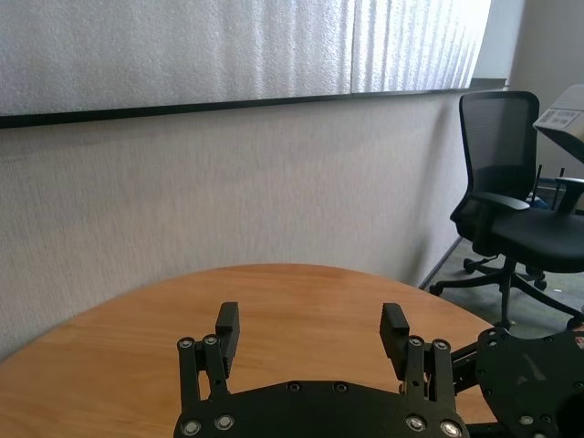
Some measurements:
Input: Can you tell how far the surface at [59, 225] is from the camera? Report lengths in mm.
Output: Estimated at 417 mm.
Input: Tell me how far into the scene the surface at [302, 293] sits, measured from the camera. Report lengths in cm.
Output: Roughly 49.9 cm from the viewpoint.
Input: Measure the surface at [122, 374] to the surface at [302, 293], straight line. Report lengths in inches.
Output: That's roughly 9.4 in.
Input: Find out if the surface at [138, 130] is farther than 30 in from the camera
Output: no
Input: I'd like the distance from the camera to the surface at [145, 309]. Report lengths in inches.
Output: Somewhere near 18.4 in.
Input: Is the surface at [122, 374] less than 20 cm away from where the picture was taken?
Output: no
